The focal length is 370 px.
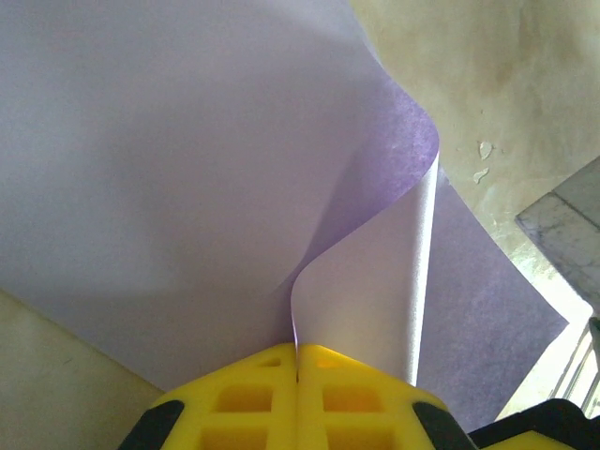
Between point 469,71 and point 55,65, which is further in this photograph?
point 469,71

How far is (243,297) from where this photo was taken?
8.5cm

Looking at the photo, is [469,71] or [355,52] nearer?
[355,52]

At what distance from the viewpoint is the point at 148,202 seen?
0.072 metres

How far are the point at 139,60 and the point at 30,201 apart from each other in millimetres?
32

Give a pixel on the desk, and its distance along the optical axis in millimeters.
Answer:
[506, 84], 144 millimeters

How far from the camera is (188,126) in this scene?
0.247ft

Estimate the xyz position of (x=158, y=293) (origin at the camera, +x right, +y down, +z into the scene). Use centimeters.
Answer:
(-2.7, 1.3, 7.4)

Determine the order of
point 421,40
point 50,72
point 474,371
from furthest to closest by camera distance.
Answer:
point 474,371 > point 421,40 > point 50,72

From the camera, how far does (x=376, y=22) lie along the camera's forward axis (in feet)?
0.336

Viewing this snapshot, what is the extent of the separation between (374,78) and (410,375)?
9.4 centimetres

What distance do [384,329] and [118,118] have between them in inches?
3.52

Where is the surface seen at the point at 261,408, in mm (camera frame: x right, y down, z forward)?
(-7, 36, 74)

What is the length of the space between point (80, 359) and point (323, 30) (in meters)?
0.091

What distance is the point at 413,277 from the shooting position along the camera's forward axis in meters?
0.117

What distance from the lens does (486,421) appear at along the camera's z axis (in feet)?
0.508

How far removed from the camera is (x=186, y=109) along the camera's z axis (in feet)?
0.245

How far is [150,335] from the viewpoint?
2.92 inches
